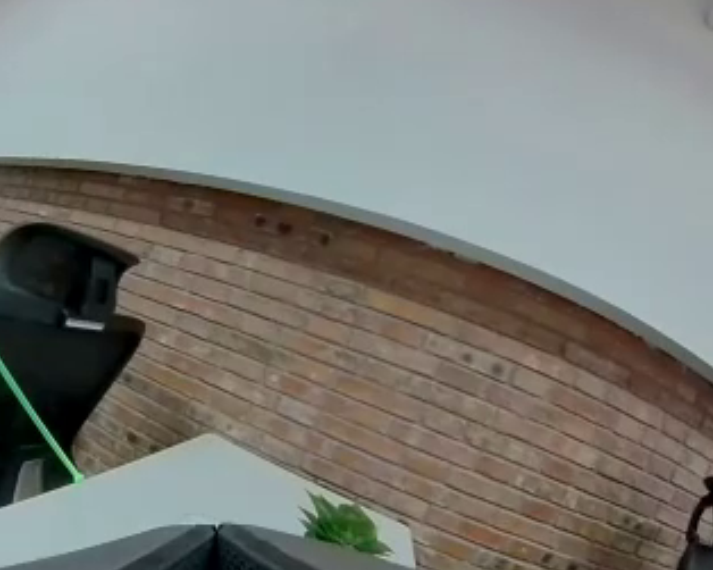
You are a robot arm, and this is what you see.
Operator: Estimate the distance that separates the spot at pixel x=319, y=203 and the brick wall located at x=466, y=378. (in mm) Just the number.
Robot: 570
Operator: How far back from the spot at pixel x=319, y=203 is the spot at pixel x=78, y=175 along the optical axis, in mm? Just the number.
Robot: 142
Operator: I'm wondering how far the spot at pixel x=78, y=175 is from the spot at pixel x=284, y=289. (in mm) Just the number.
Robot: 953
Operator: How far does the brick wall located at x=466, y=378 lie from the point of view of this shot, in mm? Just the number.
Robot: 899
